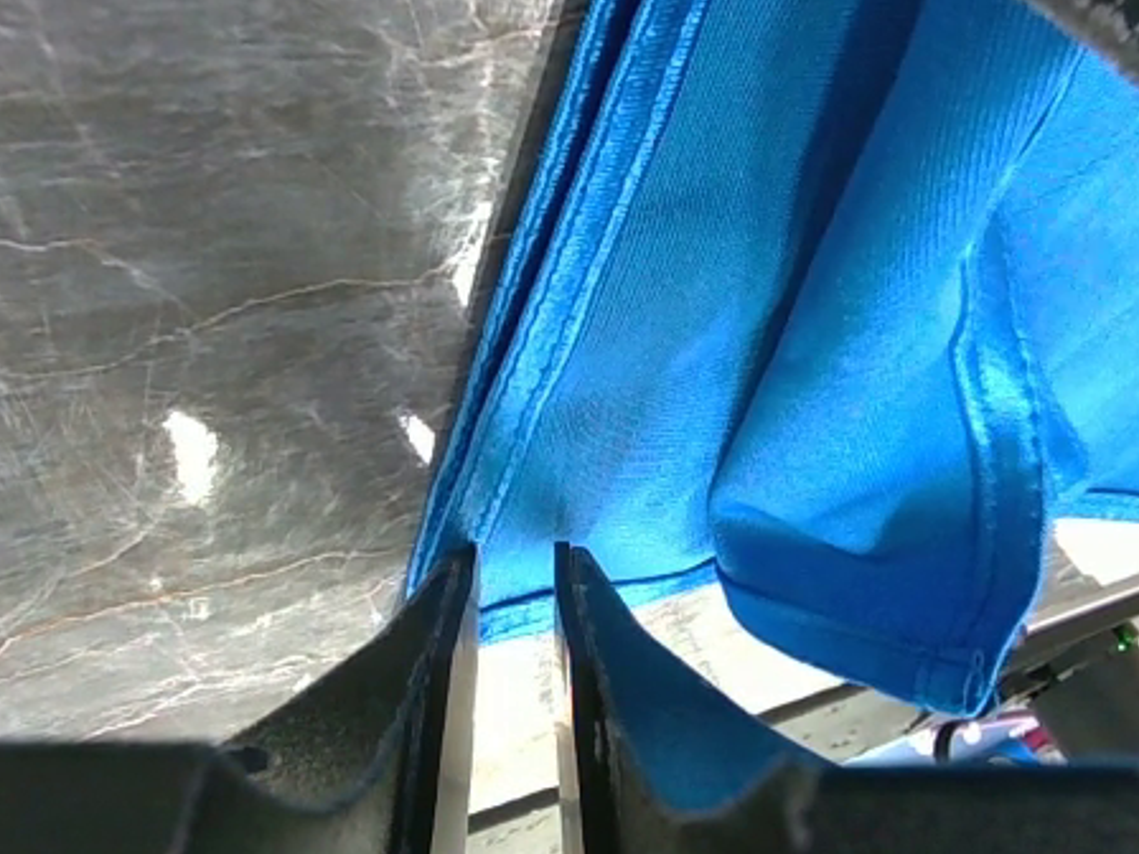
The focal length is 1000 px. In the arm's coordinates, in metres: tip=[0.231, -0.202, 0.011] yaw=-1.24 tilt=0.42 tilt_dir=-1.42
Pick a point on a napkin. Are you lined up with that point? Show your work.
Napkin: pixel (840, 291)
Where the gripper would land: (498, 544)
Gap right in the picture ≈ 0.045 m
Gap up in the picture ≈ 0.041 m
Picture right, in the arm's axes = (cos(yaw), sin(yaw)) = (cos(-1.24), sin(-1.24)) = (0.325, -0.946)
Picture up, in the arm's axes = (-sin(yaw), cos(yaw)) = (0.946, 0.325)
Move = gap right * picture right + gap up * picture up = 0.045 * (0.325, -0.946) + 0.041 * (0.946, 0.325) = (0.053, -0.029) m
Target = tip + move = (0.231, -0.202) + (0.053, -0.029) = (0.284, -0.231) m
Length of the move = sqrt(0.053^2 + (-0.029)^2) = 0.060 m
Lined up (within 0.02 m)? 0.060 >= 0.02, so no
